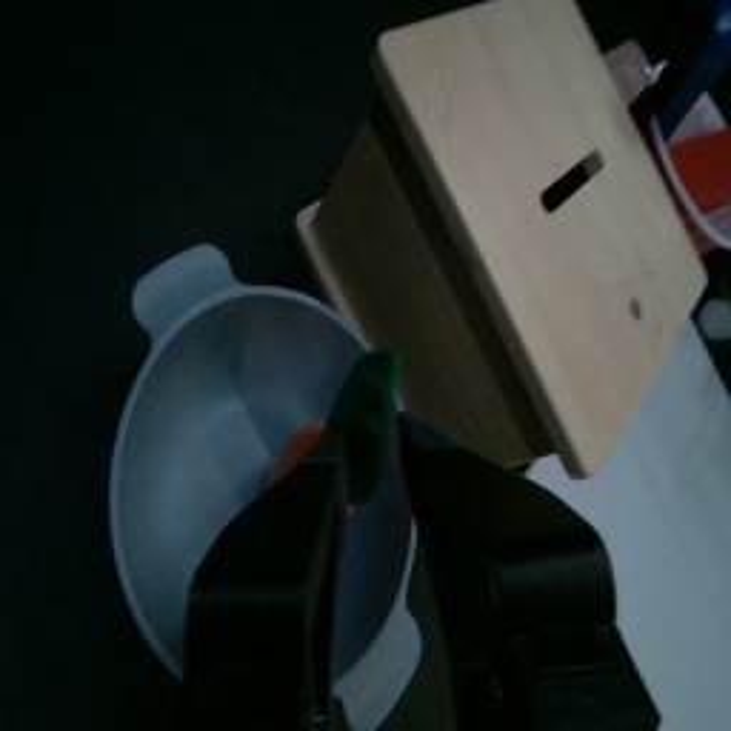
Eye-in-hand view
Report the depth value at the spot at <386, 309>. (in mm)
224
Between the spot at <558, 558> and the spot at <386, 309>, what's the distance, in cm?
15.9
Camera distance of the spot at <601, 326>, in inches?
7.3
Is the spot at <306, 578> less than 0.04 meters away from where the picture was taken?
No.
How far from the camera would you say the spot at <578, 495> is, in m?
0.292
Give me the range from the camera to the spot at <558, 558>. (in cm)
7.2
